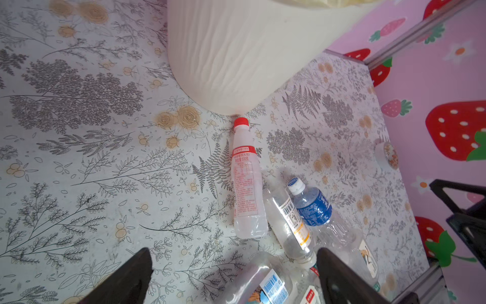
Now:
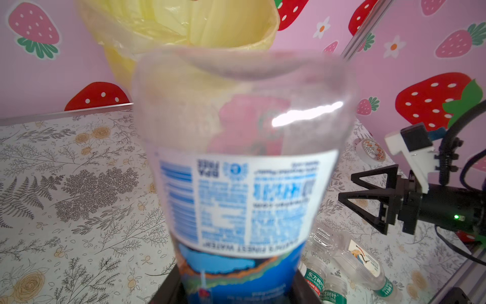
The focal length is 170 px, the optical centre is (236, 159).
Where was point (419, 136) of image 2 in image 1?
moved
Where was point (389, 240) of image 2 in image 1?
[378, 243]
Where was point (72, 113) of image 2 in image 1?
out of view
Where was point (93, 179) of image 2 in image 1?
[76, 81]
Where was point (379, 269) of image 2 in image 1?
[376, 271]
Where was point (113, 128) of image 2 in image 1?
[113, 15]
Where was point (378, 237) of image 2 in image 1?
[371, 239]
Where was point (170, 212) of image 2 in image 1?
moved
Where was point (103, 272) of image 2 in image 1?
[82, 211]
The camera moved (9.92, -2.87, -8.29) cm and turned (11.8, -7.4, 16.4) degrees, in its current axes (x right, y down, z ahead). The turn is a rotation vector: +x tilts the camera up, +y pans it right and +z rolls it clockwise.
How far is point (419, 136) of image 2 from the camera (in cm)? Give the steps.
In image 1: it moved, so can't triangulate
Depth ≈ 24.7 cm
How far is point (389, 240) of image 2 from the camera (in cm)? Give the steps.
In image 1: (378, 243)
Lens distortion: small, but non-square pixels can throw off triangulation
Depth ≈ 45.8 cm
